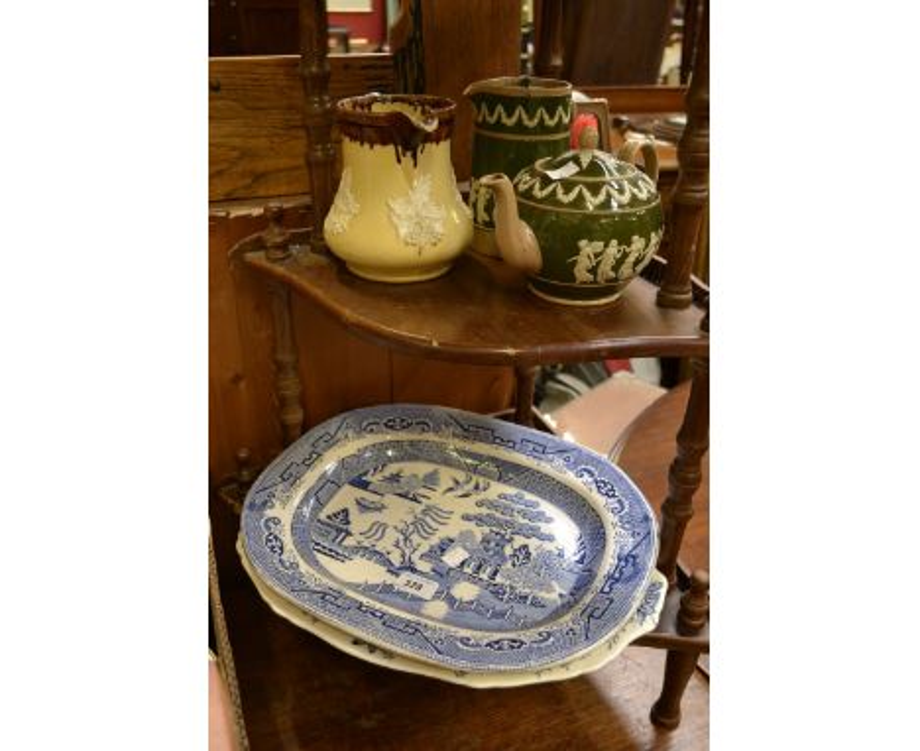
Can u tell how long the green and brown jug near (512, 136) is 6.9 in
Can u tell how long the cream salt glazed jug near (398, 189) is 6.9 in
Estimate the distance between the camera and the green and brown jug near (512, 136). 44.4 in
